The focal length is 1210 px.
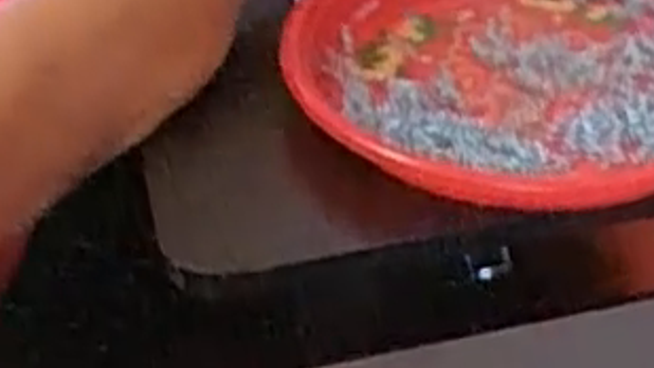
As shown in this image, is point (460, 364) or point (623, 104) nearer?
point (460, 364)

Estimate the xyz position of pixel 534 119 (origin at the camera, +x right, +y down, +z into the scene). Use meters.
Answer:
(0.102, -0.032, 0.591)

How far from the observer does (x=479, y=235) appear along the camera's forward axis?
55.4cm

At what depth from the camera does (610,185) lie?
53.7 cm

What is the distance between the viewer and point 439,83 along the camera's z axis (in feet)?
2.031

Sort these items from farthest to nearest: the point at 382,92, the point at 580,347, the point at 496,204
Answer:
1. the point at 382,92
2. the point at 496,204
3. the point at 580,347

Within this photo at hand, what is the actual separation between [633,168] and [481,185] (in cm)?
7.1

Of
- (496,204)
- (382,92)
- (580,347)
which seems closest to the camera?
(580,347)

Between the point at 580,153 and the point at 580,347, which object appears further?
the point at 580,153

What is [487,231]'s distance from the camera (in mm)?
553

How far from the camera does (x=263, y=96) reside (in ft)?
1.842

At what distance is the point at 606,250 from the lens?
56.3cm

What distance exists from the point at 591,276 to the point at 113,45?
27.7cm

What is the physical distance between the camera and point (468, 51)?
62.6 cm

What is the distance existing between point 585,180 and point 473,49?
0.122 meters

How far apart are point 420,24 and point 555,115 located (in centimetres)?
11.7

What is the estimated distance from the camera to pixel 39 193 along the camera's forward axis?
20.57 inches

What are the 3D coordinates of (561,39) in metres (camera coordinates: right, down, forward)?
(0.125, -0.078, 0.640)

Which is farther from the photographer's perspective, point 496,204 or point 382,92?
point 382,92

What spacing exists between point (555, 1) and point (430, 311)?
198 mm

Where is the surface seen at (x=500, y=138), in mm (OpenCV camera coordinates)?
(81, -21, 563)

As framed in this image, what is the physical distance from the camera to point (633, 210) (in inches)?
21.29

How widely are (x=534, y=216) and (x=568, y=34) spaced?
0.144 metres
